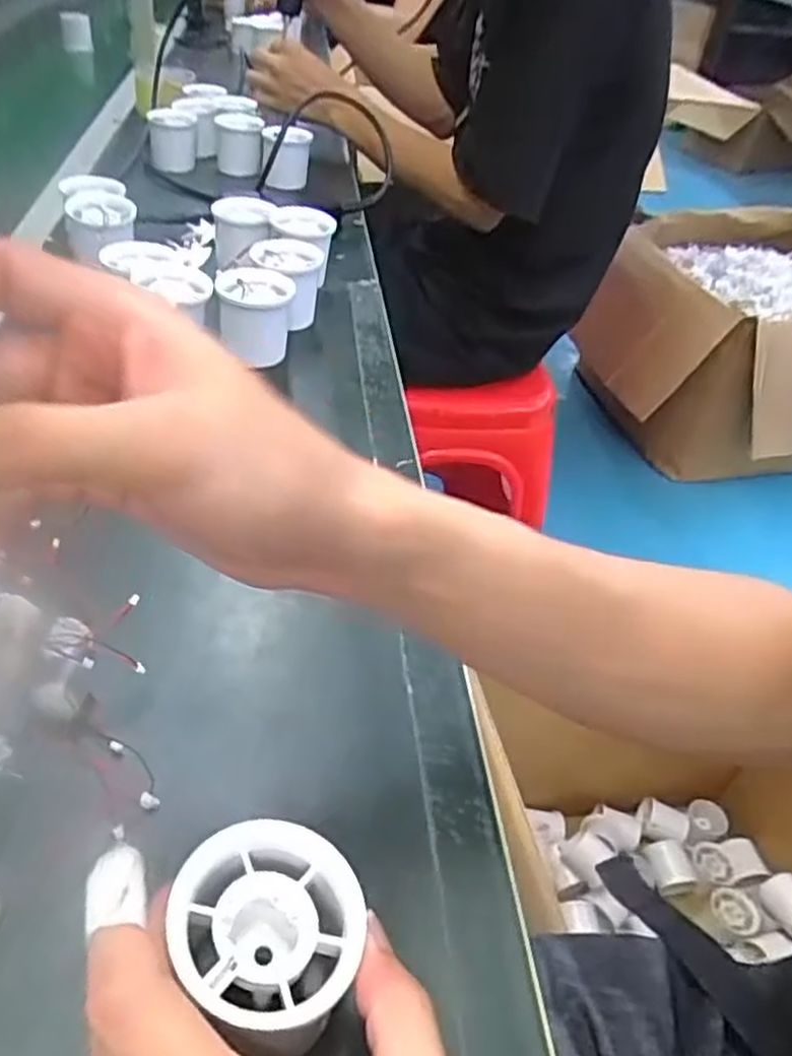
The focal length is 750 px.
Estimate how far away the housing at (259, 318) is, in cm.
55.4
